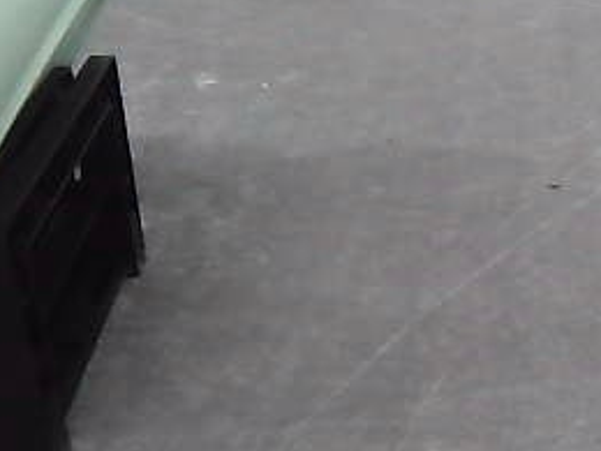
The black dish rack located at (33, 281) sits 285 mm from the camera.
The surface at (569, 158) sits 468 mm from the camera.
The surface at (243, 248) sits 405 mm from the camera.
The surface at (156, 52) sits 584 mm from the camera.
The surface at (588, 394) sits 320 mm from the camera.
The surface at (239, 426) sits 315 mm from the camera.
